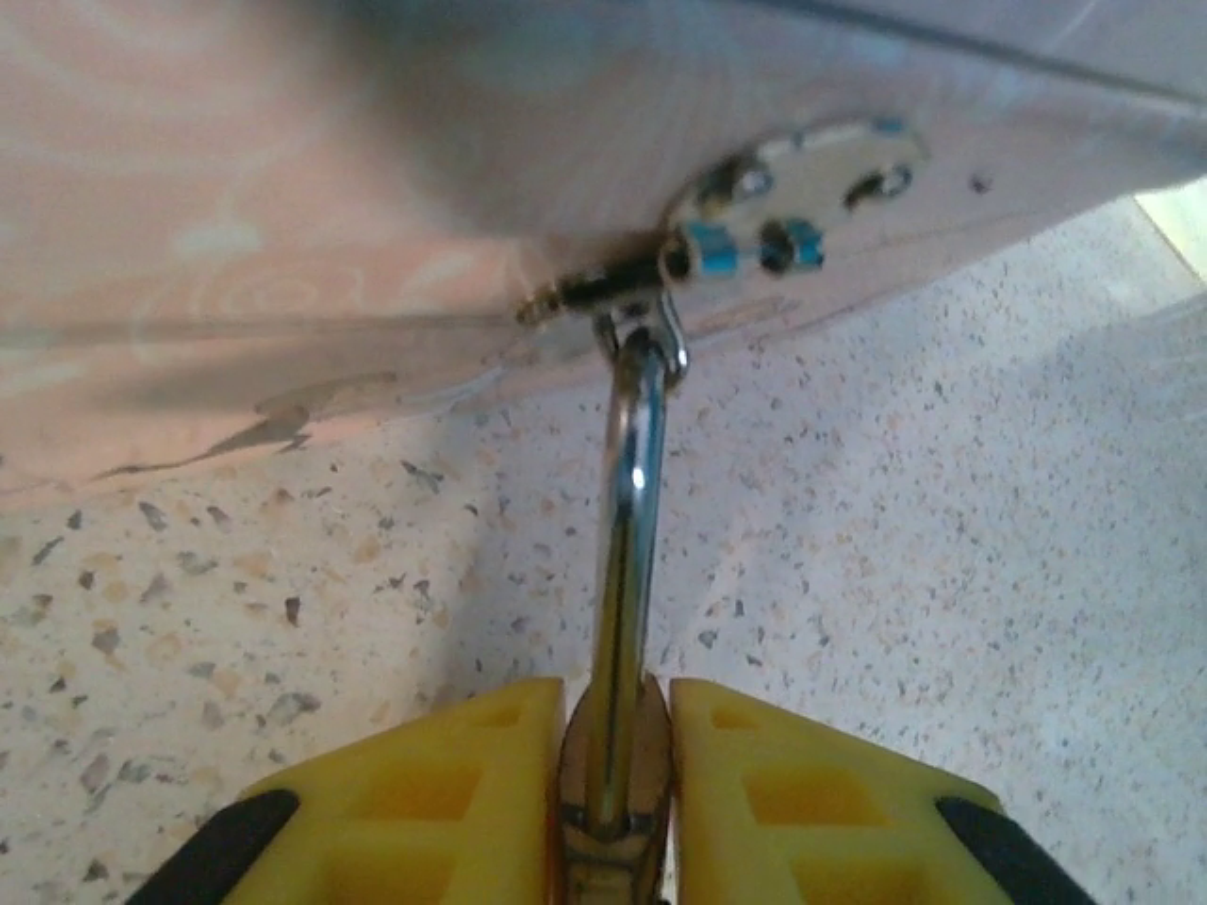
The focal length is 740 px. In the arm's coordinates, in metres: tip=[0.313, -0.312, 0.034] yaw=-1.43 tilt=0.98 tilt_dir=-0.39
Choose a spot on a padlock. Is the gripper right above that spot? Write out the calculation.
Padlock: pixel (623, 585)
Where the gripper would land: (527, 716)
Gap right in the image: about -0.020 m, ignoring height (the point only appears right of the landing spot because of the viewpoint)
Gap up in the image: about 0.012 m
Image right, in the arm's axes = (cos(yaw), sin(yaw)) = (cos(-1.43), sin(-1.43)) = (0.140, -0.990)
Image up, in the arm's axes = (-sin(yaw), cos(yaw)) = (0.990, 0.140)
Move = gap right * image right + gap up * image up = -0.020 * (0.140, -0.990) + 0.012 * (0.990, 0.140) = (0.009, 0.021) m
New position = tip + move = (0.313, -0.312) + (0.009, 0.021) = (0.322, -0.291) m
Distance to move = sqrt(0.009^2 + 0.021^2) = 0.023 m
Lined up (within 0.02 m)? 0.023 >= 0.02, so no
